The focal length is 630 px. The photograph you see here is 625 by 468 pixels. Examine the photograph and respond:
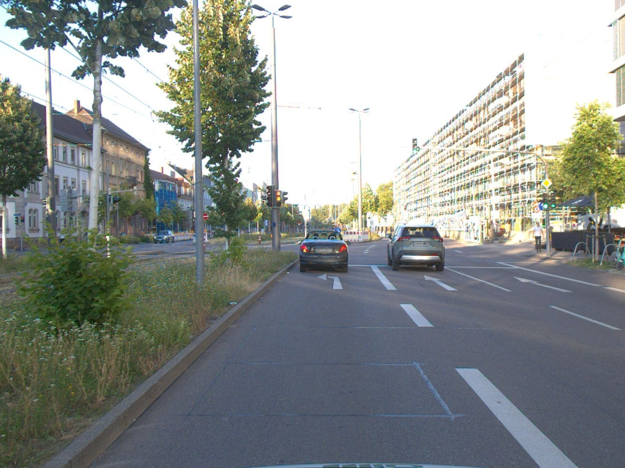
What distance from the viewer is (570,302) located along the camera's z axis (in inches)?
524

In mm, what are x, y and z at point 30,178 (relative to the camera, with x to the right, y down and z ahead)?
(-12138, -2284, 27733)

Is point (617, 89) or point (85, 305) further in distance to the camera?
point (617, 89)

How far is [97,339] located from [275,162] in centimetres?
2705

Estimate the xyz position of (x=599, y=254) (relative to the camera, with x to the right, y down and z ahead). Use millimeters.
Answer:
(12210, 814, 26305)

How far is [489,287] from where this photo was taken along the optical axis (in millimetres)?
16493

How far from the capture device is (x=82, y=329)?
720 cm

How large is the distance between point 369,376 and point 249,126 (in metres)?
11.9

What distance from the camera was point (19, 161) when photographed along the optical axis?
2714cm

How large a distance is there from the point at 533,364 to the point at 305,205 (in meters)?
55.4

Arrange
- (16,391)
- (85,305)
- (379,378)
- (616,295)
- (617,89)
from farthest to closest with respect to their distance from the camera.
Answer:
(617,89)
(616,295)
(85,305)
(379,378)
(16,391)

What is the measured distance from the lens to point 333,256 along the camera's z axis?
69.6ft

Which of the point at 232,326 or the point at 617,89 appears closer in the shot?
the point at 232,326

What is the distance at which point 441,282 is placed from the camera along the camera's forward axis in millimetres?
17740

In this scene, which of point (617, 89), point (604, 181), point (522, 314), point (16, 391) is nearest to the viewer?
point (16, 391)

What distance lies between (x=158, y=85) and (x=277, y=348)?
11414mm

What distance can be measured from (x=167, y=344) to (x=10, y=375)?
2.19 metres

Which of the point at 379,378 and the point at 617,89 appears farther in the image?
the point at 617,89

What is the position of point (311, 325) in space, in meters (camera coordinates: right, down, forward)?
(-0.01, 1.39, 10.00)

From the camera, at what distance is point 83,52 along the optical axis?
24.0 ft

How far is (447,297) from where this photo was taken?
46.2ft

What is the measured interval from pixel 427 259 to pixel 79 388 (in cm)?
1717

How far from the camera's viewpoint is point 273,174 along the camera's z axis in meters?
33.5
